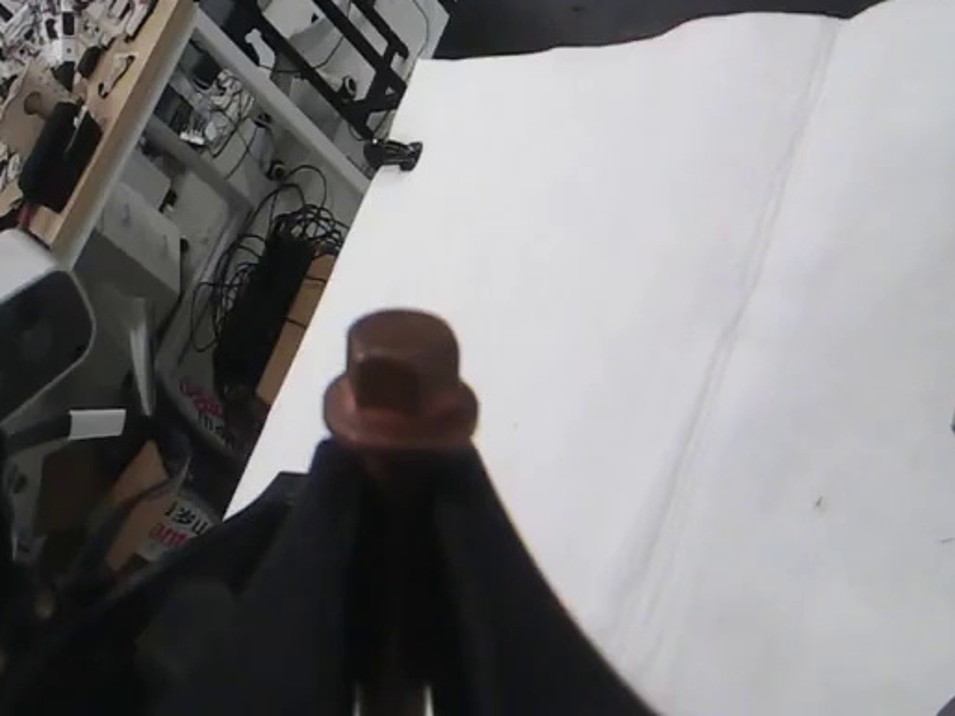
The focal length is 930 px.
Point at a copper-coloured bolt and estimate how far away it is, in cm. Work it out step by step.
Pixel: (403, 399)
Endpoints: (400, 448), (403, 309)
Size in the image = √((403 − 400)² + (448 − 309)²) = 139 px
Actual size ≈ 1.7 cm
Depth = focal length × actual size / size in the image = 930 × 1.7 / 139 = 11.4 cm
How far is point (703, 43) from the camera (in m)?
0.57
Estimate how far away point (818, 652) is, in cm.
35.3
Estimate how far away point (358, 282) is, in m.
0.71
